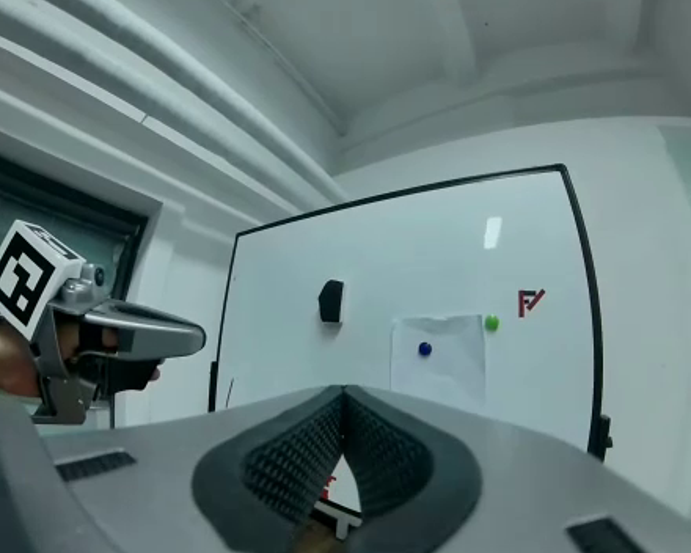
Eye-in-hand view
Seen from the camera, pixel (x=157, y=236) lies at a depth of 85 centimetres.
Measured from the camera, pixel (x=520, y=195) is 48 centimetres away.
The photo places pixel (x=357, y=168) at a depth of 177 centimetres.
